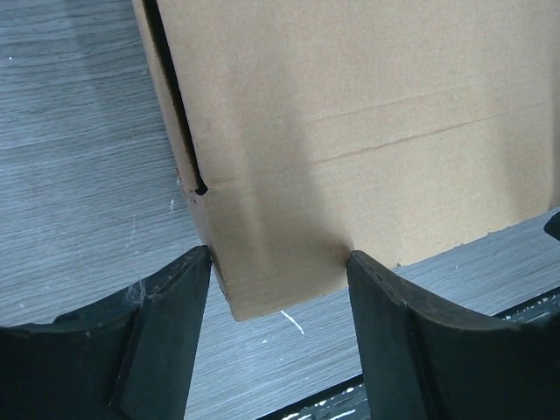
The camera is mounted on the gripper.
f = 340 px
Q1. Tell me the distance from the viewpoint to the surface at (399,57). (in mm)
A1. Somewhere near 144 mm.

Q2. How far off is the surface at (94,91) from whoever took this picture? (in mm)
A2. It's roughly 173 mm from the lens.

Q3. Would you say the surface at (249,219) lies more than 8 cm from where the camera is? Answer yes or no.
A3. Yes

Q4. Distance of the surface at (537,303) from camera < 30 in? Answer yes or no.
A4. Yes

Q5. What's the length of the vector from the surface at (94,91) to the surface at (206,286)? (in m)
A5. Around 0.12 m.

